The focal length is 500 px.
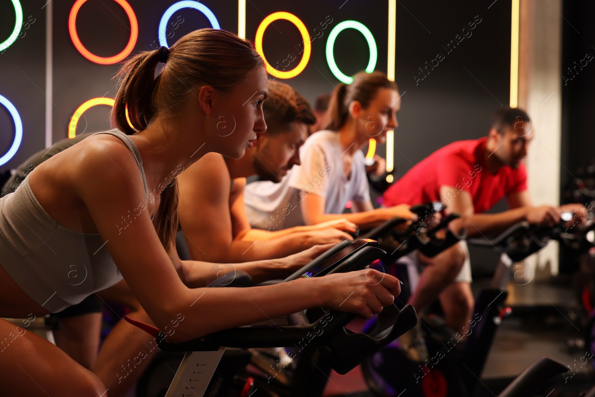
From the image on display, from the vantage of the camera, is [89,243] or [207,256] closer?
[89,243]

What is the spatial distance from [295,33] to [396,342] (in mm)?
2189

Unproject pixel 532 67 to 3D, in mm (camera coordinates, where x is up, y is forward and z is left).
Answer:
(1468, 5570, -2646)

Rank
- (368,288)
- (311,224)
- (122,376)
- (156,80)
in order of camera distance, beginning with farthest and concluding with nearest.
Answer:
(311,224) > (122,376) > (156,80) > (368,288)

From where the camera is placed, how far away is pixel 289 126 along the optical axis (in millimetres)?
2049

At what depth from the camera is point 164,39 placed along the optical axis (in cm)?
296

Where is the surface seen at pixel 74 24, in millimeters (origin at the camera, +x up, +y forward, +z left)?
(1007, 2865, 1288)

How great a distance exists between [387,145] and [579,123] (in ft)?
8.20

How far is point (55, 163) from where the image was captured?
1023 millimetres

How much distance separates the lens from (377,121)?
2.79 metres

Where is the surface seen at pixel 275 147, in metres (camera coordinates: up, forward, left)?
(0.21, 2.03, 0.09)

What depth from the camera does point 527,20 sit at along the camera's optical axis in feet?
18.3

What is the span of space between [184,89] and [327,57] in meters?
2.96

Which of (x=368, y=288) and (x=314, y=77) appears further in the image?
(x=314, y=77)

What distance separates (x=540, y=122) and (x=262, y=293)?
5.59 meters

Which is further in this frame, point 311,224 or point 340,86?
point 340,86

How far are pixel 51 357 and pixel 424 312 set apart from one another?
107 inches

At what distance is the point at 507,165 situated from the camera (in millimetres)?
3277

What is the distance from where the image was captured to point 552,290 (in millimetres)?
5262

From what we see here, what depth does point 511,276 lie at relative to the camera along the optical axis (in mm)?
2873

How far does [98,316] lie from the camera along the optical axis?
1.85m

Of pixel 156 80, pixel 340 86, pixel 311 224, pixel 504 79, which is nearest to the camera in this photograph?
pixel 156 80

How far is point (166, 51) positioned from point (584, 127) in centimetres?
567
